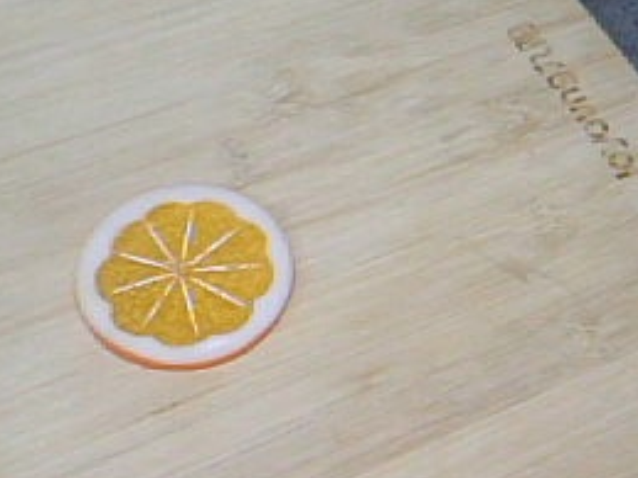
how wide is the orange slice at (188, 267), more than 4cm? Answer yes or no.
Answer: yes
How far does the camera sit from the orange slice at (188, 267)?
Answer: around 32.4cm
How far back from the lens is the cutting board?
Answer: around 32.5cm
